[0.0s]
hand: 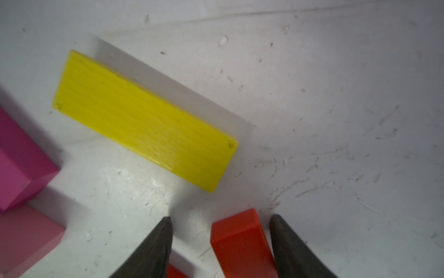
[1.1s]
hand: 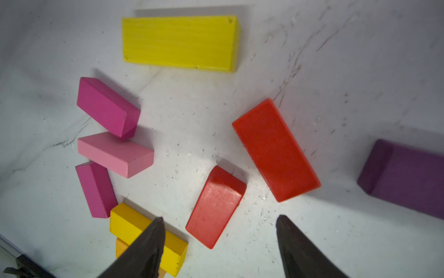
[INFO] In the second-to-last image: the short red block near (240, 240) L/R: right
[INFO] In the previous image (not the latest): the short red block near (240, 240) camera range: 9 centimeters
